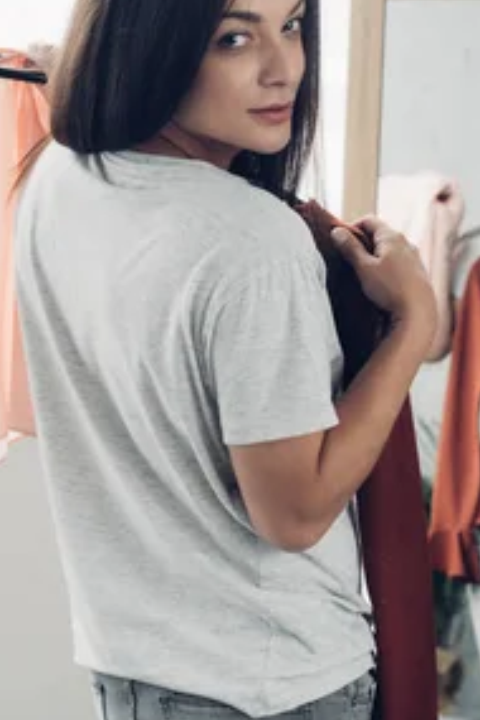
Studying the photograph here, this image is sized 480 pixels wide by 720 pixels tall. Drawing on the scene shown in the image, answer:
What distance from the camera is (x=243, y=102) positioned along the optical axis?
4.25 feet

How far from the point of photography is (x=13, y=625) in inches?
103

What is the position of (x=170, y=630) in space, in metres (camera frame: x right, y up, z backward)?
(-0.05, -0.21, -1.29)

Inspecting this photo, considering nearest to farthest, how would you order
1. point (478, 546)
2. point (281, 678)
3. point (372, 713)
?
point (281, 678) < point (372, 713) < point (478, 546)

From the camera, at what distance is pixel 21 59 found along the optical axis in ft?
7.18

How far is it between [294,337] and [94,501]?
0.23 meters

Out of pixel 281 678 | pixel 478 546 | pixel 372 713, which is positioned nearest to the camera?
pixel 281 678

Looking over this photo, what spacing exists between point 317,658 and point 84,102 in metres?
0.48

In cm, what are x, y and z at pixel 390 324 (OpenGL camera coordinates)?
(13, 3, -144)

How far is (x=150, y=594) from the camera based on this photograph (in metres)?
1.30

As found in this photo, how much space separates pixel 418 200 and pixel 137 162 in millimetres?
1159

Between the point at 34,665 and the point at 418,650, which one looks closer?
the point at 418,650

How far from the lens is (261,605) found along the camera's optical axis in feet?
4.21

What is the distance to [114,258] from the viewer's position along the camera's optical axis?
1242 mm

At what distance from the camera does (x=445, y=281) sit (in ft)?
7.73

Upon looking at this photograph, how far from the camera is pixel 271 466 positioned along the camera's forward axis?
4.02 ft

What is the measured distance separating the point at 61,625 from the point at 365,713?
137 centimetres

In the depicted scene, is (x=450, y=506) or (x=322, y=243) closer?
(x=322, y=243)

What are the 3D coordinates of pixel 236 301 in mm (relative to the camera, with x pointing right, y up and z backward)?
(-3, 43, -1203)

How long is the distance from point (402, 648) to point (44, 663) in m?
1.23

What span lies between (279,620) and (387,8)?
1318 mm

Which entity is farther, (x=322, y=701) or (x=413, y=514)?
(x=413, y=514)

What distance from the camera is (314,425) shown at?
123 cm
